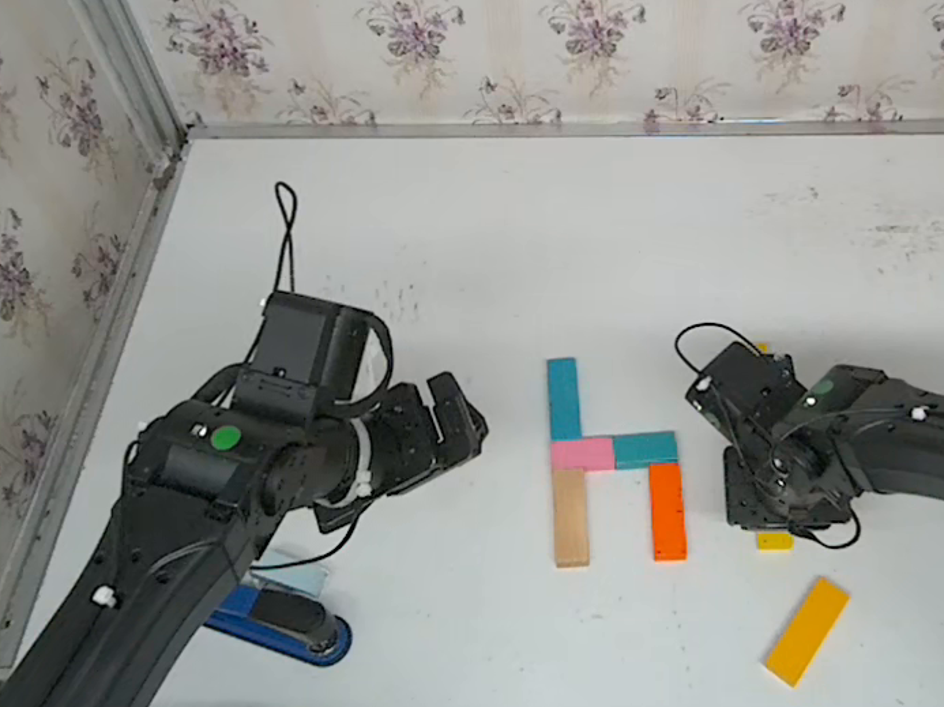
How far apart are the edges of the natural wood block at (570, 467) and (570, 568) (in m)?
0.091
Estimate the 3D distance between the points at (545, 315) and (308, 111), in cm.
43.2
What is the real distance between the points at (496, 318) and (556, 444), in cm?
16.9
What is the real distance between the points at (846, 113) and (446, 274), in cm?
54.6
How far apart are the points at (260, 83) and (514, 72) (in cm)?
30.9
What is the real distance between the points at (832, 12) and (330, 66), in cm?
60.0
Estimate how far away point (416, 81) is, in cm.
121.3
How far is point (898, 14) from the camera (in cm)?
116.1
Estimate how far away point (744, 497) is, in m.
0.823
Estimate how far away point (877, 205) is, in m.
1.159
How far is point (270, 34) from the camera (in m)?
1.161
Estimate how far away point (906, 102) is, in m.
1.261
